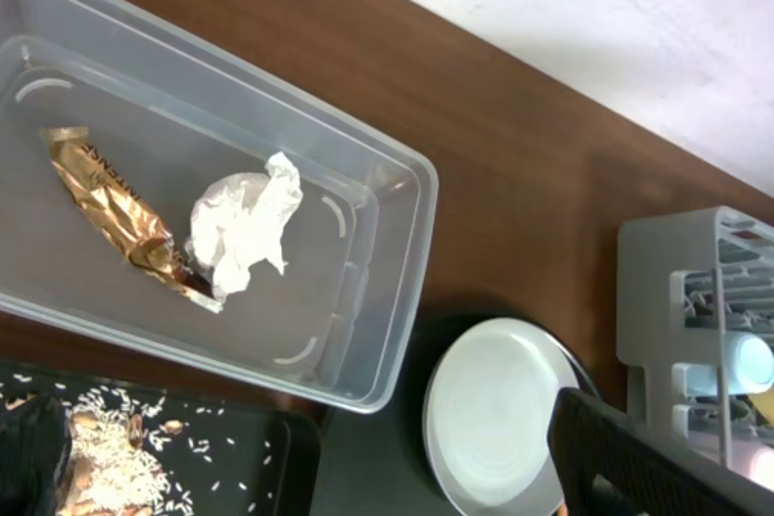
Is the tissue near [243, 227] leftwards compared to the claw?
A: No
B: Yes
B
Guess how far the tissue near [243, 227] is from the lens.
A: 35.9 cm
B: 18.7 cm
A
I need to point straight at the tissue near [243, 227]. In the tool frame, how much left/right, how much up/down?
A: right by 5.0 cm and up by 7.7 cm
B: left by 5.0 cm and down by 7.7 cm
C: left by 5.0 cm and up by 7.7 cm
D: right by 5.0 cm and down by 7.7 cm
B
